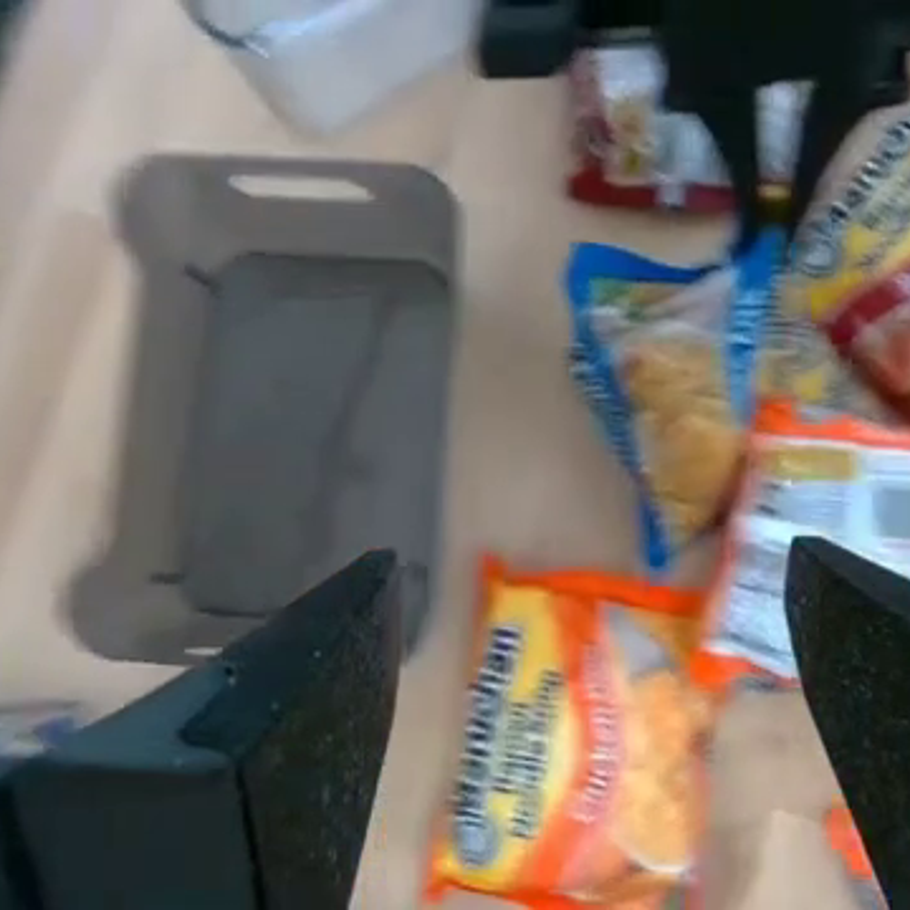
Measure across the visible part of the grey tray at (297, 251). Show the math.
Actual size ≈ 14.8 cm
Edge pixels: (131, 400), (443, 429)
Size in pixels = sqrt((443 - 131)^2 + (429 - 400)^2) = 313 px
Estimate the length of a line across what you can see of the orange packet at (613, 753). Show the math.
Actual size ≈ 10.1 cm
Edge pixels: (467, 729), (704, 768)
Size in pixels = sqrt((704 - 467)^2 + (768 - 729)^2) = 240 px
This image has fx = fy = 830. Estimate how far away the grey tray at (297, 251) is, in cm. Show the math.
Distance from the camera = focal length * actual size / size in pixels = 830 * 14.8 / 313 = 39.2 cm
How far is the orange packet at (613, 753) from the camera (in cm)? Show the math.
Distance from the camera = focal length * actual size / size in pixels = 830 * 10.1 / 240 = 34.9 cm
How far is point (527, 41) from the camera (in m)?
0.24
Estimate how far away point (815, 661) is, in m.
0.10
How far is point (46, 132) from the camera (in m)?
0.42
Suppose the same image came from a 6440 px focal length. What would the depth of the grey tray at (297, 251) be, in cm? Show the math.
Distance from the camera = focal length * actual size / size in pixels = 6440 * 14.8 / 313 = 304.5 cm
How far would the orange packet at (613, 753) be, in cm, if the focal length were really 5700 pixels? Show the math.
Distance from the camera = focal length * actual size / size in pixels = 5700 * 10.1 / 240 = 239.9 cm
